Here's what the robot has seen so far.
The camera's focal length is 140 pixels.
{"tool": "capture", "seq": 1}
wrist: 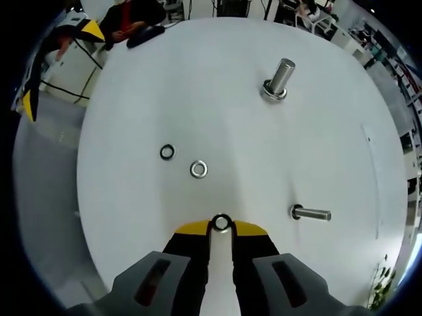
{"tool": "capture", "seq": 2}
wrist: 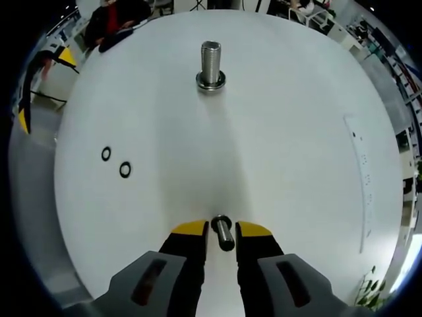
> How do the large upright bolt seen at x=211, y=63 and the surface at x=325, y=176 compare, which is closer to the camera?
the large upright bolt seen at x=211, y=63
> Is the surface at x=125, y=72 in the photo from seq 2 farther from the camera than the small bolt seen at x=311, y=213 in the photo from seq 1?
yes
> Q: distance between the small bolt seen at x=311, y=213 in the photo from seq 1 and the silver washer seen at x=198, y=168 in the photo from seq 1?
0.125 m
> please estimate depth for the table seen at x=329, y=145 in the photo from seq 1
0.159 m
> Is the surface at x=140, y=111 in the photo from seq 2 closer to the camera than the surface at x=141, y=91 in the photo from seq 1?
yes
